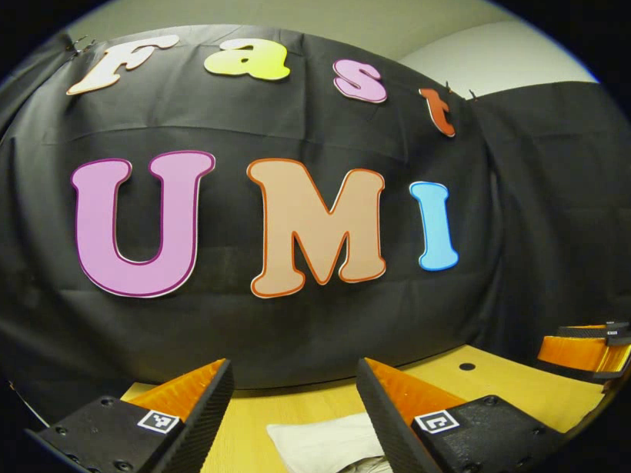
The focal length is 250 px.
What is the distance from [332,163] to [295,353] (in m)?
0.480

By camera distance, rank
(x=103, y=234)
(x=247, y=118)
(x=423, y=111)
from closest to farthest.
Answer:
(x=103, y=234), (x=247, y=118), (x=423, y=111)

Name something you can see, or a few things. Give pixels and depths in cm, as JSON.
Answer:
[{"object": "black cloth wall", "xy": [284, 325], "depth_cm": 47.2}]

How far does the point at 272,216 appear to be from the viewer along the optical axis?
462 mm

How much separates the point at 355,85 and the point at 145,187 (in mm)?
619

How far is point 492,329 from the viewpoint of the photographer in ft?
2.274

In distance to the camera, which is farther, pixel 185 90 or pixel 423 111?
pixel 423 111

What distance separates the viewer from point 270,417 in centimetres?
39.1

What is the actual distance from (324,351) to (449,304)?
399mm

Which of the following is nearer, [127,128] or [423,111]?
[127,128]

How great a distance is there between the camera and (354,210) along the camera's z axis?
20.60 inches

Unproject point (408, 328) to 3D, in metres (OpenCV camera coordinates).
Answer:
(0.249, 0.265, 0.569)

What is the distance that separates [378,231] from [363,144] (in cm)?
24.1

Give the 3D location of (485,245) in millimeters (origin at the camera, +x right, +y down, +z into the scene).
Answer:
(578, 22, 690)

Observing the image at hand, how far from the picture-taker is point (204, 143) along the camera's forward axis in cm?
42.2

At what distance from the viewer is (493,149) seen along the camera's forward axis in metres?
0.815

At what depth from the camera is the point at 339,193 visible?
513 millimetres

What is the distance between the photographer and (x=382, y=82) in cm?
61.9
